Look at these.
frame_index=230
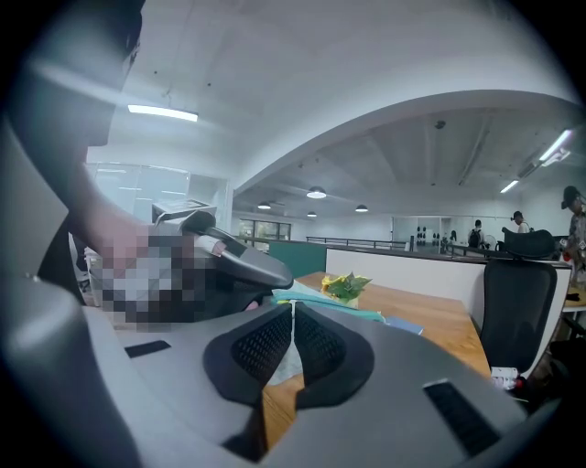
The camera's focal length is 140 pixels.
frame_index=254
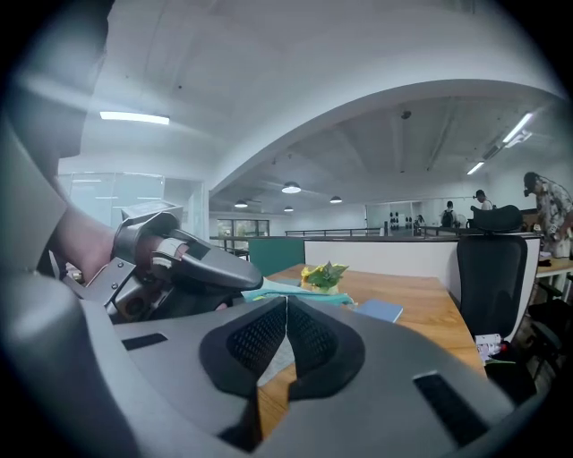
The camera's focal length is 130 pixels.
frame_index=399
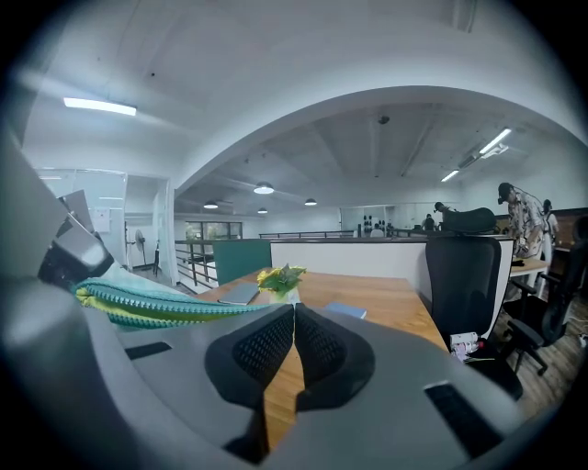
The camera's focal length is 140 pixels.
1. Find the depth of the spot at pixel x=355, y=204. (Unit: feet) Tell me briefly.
It's 17 ft away.
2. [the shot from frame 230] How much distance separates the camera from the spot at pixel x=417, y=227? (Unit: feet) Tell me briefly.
Maybe 14 ft.
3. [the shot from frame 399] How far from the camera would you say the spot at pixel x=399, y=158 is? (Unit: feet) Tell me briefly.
11 ft from the camera.
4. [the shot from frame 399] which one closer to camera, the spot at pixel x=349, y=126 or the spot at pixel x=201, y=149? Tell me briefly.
The spot at pixel x=201, y=149 is closer to the camera.
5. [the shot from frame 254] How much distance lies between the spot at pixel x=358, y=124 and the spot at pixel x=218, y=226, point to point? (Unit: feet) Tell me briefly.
About 19 ft.
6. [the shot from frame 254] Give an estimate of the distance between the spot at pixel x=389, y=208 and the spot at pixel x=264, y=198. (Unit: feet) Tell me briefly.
It's about 17 ft.
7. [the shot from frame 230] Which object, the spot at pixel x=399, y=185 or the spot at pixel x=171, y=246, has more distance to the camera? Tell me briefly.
Farther: the spot at pixel x=399, y=185
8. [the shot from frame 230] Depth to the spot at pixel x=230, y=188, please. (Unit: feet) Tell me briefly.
Around 10 ft.
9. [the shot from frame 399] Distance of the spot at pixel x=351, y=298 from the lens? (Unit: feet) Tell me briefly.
2 ft.
